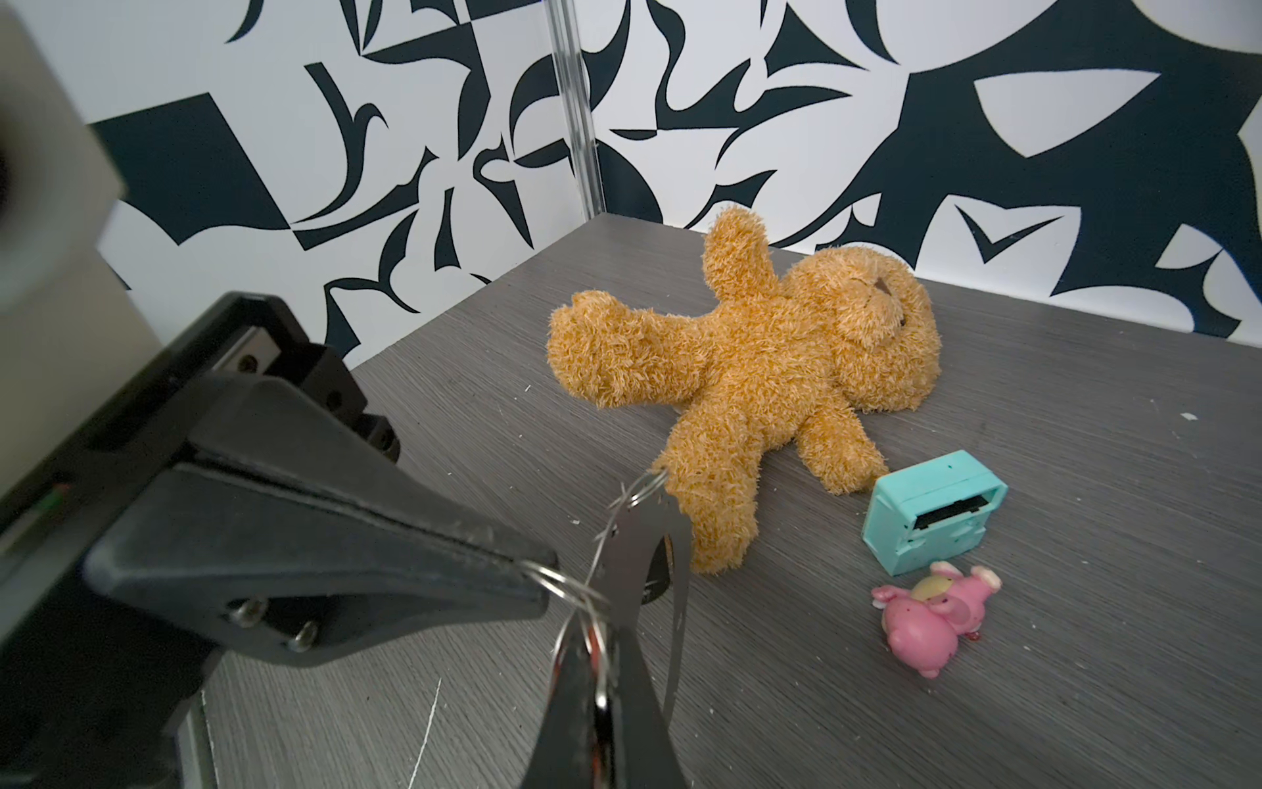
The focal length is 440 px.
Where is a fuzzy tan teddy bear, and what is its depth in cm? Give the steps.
Position in the image: (808, 346)
Edges: (704, 273), (836, 493)
Apparent size = √((836 - 704)² + (493 - 273)²) = 257 px
Real size ≈ 19.4 cm
Distance from the camera = focal length × real size / apparent size = 440 × 19.4 / 257 = 33.2 cm
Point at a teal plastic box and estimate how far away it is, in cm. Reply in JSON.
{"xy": [931, 507], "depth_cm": 24.6}
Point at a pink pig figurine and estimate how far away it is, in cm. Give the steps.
Position in the image: (935, 612)
Edges: (888, 640), (989, 596)
Apparent size = √((989 - 888)² + (640 - 596)²) = 110 px
Real size ≈ 5.9 cm
Distance from the camera = focal length × real size / apparent size = 440 × 5.9 / 110 = 23.6 cm
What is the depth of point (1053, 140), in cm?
40.1
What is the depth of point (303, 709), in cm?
29.3
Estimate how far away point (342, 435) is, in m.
0.100
